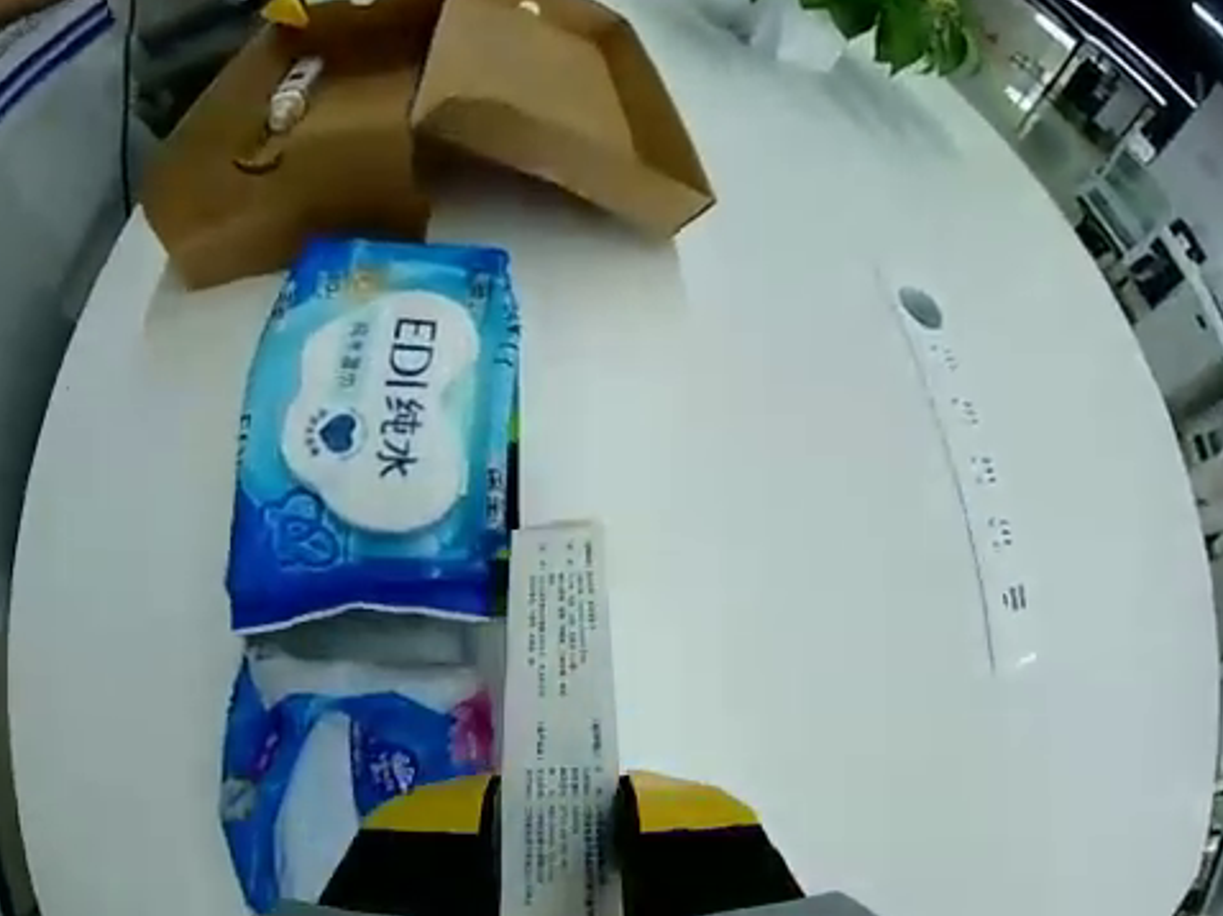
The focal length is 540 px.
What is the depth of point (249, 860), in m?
0.126
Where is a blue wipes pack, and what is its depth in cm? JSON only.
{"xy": [385, 369], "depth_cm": 20.1}
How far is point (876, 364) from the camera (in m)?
0.275
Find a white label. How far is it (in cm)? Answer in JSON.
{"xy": [561, 761], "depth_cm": 11.5}
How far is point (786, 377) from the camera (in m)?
0.264
